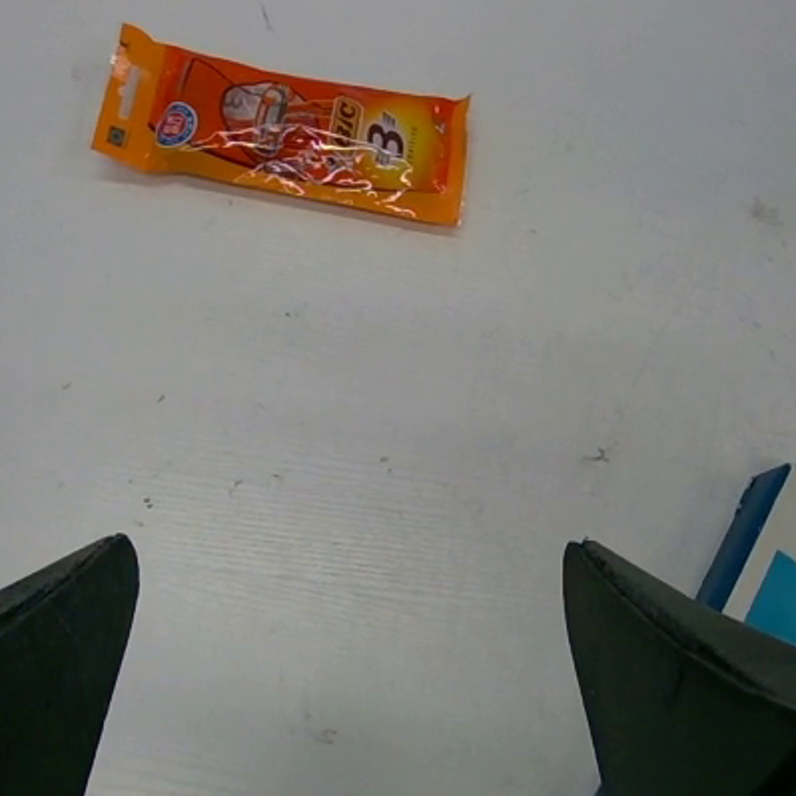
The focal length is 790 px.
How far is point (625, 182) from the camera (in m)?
0.424
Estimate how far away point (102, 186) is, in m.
0.403
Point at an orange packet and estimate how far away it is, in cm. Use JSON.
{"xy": [180, 112], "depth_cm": 39.0}
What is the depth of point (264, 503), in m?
0.372
